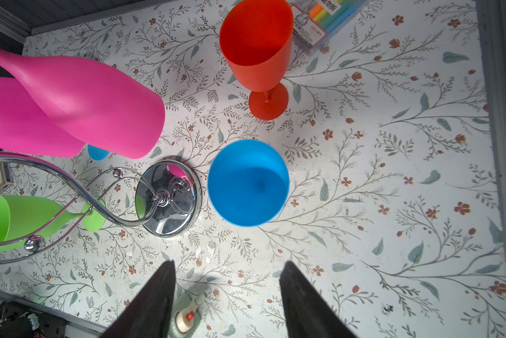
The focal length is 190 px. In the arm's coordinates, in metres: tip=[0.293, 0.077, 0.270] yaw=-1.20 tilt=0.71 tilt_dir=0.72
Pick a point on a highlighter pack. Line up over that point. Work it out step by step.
Highlighter pack: pixel (322, 14)
Spot straight below the gripper: (267, 221)
Gap right in the picture ≈ 0.116 m
Gap up in the picture ≈ 0.341 m
Picture right, in the arm's axes = (cos(yaw), sin(yaw)) = (cos(-1.20), sin(-1.20)) = (0.362, -0.932)
Picture up, in the arm's axes = (-sin(yaw), cos(yaw)) = (0.932, 0.362)
Move = gap right * picture right + gap up * picture up = 0.116 * (0.362, -0.932) + 0.341 * (0.932, 0.362) = (0.360, 0.015) m
Target = tip + move = (0.293, 0.077) + (0.360, 0.015) = (0.653, 0.092) m
Distance to move = sqrt(0.360^2 + 0.015^2) = 0.360 m
Lined up already (within 0.02 m)? 0.360 >= 0.02, so no
